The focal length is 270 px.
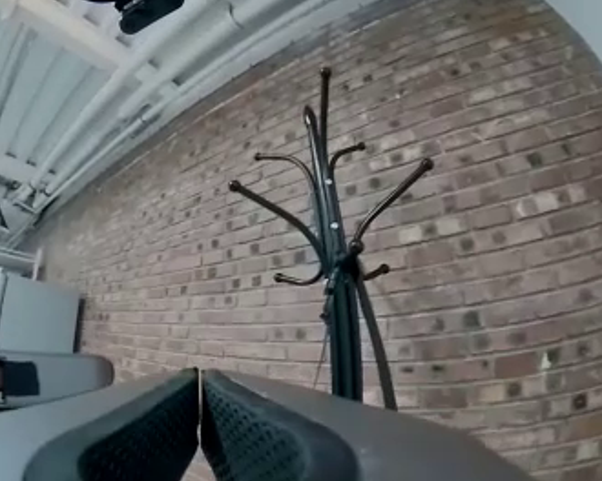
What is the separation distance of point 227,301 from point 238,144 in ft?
2.233

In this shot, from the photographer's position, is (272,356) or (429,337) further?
(272,356)

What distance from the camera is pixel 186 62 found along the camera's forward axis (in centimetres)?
112.9

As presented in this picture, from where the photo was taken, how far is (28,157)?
183.3 cm

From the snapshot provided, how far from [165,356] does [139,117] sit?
1.396 metres

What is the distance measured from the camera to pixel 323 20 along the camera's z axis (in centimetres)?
115.1

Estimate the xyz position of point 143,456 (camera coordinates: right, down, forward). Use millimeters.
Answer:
(-38, 62, 57)

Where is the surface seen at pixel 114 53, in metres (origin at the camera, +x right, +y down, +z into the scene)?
(-1.010, -1.141, 1.164)

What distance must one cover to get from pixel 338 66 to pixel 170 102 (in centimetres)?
92.9

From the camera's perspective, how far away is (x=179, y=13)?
2.972ft

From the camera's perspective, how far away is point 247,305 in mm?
926

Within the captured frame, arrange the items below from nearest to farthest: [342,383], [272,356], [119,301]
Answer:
1. [342,383]
2. [272,356]
3. [119,301]

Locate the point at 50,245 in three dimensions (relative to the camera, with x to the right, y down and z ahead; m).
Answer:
(-2.515, 0.068, 2.029)

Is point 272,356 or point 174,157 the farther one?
point 174,157

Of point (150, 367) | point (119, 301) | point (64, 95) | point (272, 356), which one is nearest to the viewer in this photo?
point (272, 356)

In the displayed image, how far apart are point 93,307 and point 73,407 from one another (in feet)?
5.867

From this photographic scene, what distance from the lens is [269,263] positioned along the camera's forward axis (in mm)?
938

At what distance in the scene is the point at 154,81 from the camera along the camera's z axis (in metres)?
1.177

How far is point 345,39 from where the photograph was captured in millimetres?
1068

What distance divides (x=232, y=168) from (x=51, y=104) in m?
1.787

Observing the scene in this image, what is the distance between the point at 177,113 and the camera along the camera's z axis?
1.481 meters

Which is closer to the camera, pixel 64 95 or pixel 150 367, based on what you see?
pixel 150 367

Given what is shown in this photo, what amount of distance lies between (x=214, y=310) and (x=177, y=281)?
25.4 centimetres
